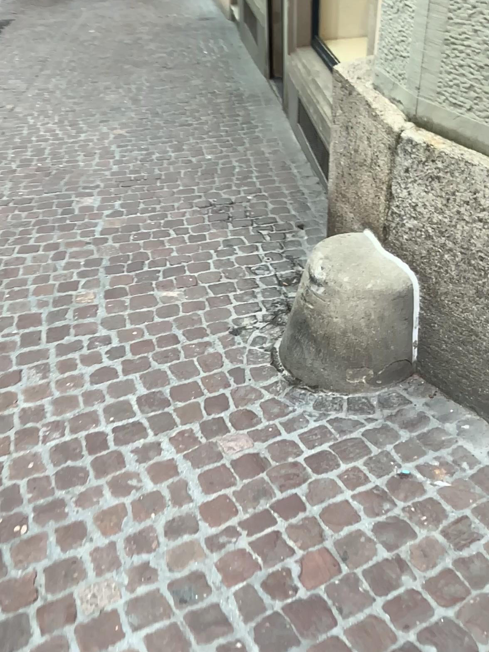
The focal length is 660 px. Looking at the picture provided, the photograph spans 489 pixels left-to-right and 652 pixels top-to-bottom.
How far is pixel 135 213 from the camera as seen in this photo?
11.2 ft

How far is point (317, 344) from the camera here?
2085 millimetres

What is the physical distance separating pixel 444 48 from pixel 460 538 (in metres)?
1.20

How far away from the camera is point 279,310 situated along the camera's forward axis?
101 inches

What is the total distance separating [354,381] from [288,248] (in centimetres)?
104

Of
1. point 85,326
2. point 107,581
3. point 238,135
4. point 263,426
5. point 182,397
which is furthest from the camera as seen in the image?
point 238,135

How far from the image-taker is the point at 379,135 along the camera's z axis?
6.55 feet

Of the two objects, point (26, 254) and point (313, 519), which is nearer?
point (313, 519)

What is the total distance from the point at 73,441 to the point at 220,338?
662mm

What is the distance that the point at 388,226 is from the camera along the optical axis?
81.7 inches

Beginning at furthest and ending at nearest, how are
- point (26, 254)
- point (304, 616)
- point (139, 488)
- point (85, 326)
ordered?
point (26, 254) → point (85, 326) → point (139, 488) → point (304, 616)

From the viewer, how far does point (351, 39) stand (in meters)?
4.22

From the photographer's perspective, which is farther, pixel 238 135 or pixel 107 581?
pixel 238 135

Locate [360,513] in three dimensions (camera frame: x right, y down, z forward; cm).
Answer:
(29, 47, 169)

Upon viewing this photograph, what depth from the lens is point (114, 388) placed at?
7.27 ft

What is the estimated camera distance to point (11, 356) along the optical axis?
2.43m

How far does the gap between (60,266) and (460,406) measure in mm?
1855

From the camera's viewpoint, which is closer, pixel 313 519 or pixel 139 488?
pixel 313 519

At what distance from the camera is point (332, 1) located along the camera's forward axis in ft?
13.9

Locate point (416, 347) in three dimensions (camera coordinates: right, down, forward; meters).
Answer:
(0.54, 0.07, 2.11)

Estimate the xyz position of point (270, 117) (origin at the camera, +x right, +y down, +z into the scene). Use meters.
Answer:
(0.18, -1.48, 4.68)

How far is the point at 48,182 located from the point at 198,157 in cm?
92

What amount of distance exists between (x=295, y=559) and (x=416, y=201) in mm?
1029
